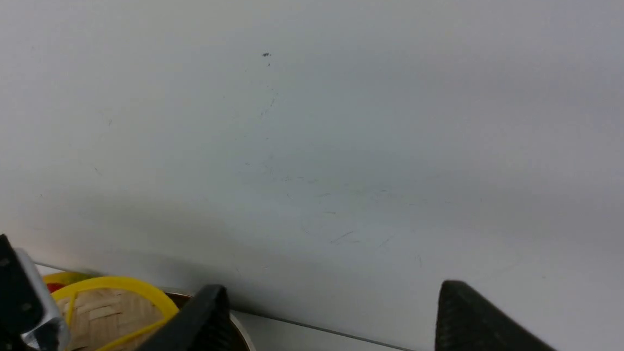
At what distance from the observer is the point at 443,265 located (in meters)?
0.470

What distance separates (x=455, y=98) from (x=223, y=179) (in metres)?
0.221

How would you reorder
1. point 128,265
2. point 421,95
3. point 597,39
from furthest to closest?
point 128,265 → point 421,95 → point 597,39

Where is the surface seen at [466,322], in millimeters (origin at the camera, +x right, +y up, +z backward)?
(30, -29, -98)

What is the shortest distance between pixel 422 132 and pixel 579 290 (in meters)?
0.220

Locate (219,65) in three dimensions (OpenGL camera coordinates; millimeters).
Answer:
(-68, 81, -367)

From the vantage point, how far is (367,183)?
1.374 ft

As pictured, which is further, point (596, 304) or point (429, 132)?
point (596, 304)

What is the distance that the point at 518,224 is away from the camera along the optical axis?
41.1 centimetres

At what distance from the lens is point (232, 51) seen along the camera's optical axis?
35.5 cm

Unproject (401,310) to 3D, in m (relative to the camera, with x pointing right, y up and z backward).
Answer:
(0.098, -0.148, -0.541)

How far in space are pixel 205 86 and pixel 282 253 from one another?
211 millimetres

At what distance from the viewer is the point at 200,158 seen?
0.444 metres

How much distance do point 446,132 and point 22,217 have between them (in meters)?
0.505

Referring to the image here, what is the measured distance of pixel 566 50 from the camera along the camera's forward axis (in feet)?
0.997

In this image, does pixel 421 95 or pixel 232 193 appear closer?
pixel 421 95

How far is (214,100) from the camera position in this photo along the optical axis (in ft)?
1.286

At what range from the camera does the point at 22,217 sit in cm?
58.9

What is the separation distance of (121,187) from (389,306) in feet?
1.020

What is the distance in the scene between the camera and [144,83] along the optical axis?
0.395 metres

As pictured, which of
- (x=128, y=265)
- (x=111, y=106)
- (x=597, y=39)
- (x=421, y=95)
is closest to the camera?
(x=597, y=39)

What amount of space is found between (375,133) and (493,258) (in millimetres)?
170

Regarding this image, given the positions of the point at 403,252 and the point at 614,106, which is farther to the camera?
the point at 403,252
